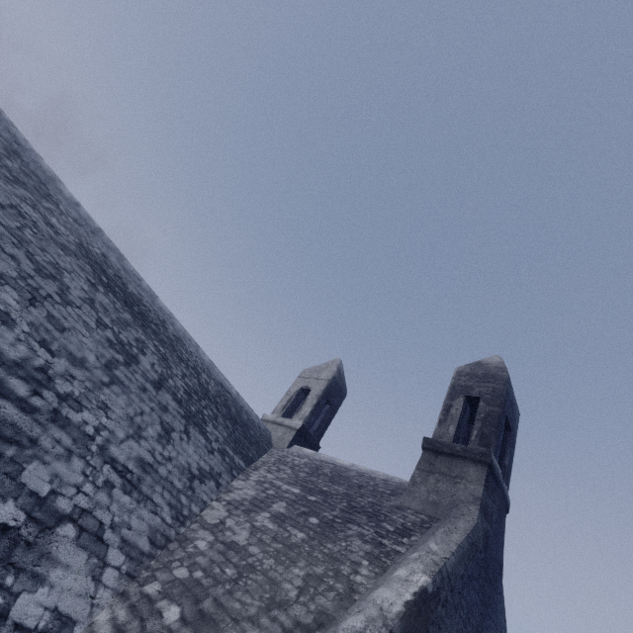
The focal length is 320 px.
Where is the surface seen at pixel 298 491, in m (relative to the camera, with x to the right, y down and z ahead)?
(-0.37, 3.51, 6.36)

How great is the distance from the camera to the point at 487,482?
5789 millimetres

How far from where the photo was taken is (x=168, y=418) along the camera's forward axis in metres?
5.77

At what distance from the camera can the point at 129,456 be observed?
452 centimetres

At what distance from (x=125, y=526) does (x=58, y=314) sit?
3.12 metres

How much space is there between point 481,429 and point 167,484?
6.01 meters

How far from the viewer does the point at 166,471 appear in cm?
504

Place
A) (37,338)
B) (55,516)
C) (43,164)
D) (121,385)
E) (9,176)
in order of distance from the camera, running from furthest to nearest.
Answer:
1. (43,164)
2. (9,176)
3. (121,385)
4. (37,338)
5. (55,516)

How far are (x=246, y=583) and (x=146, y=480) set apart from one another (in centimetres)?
201

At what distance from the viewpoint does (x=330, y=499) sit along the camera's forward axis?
19.8ft

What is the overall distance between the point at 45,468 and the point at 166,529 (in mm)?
1908

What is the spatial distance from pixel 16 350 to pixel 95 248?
3.59 metres

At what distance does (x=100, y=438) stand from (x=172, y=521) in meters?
1.63

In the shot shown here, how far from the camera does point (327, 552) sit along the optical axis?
438cm

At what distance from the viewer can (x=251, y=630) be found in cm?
307

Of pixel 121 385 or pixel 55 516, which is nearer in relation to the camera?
pixel 55 516

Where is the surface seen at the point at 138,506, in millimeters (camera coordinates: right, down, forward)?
(-2375, 2547, 4234)

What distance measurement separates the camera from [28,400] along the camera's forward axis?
3.62 m

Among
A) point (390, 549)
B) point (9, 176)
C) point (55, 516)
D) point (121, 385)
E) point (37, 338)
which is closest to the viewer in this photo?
point (55, 516)

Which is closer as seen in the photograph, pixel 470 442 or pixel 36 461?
pixel 36 461

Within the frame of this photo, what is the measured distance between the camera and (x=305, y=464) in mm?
8156

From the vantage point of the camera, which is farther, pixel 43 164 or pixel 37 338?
pixel 43 164

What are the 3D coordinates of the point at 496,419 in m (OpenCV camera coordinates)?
(3.78, 2.17, 6.66)
